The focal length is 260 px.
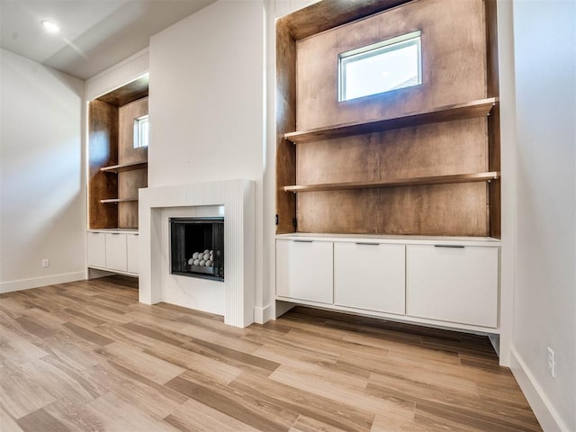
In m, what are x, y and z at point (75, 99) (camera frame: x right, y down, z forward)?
(-3.45, -1.89, 4.21)

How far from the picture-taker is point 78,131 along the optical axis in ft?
13.8

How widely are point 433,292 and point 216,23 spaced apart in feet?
10.8

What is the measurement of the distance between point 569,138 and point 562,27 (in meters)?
0.48

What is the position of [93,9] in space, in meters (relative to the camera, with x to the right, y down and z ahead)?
(-2.12, -2.24, 2.82)

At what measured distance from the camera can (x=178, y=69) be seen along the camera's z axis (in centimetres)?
304

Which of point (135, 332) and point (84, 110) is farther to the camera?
point (84, 110)

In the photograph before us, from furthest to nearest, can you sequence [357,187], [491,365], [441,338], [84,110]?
[84,110] → [357,187] → [441,338] → [491,365]

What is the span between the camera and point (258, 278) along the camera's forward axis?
2490mm

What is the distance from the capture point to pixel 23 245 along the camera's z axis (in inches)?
144

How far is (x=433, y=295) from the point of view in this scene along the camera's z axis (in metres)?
1.92

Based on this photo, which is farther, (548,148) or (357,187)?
(357,187)

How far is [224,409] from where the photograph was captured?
4.38 ft

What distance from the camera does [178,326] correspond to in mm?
2377

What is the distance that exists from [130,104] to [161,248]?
298 cm

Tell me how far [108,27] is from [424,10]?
11.4ft

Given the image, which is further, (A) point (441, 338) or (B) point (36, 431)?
(A) point (441, 338)

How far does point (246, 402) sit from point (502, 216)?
76.7 inches

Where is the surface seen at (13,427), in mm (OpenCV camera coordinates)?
(-1287, 988, 1216)

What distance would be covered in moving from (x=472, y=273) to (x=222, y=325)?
2.07 metres

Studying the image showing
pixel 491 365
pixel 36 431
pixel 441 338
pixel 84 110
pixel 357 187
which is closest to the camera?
pixel 36 431

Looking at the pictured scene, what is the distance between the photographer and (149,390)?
148 cm

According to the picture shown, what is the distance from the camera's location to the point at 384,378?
62.7 inches
